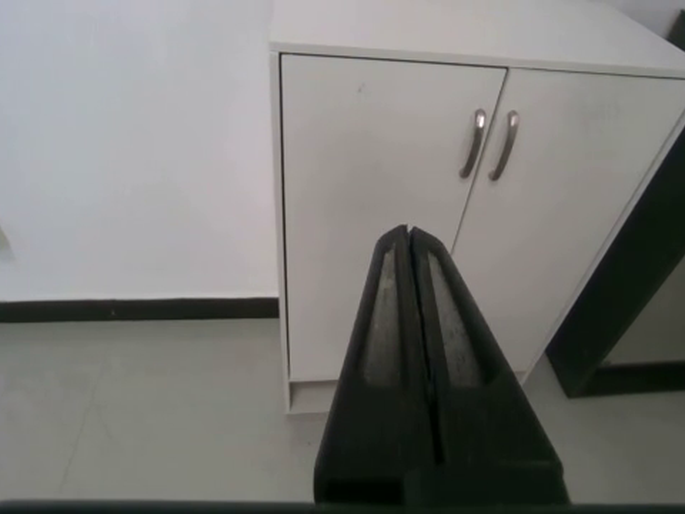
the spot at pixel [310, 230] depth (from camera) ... 0.593 meters
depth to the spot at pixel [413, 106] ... 0.496 meters
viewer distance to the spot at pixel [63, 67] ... 0.718 meters
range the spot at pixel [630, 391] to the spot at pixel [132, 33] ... 1.205 meters
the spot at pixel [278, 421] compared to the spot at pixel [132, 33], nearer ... The spot at pixel [132, 33]
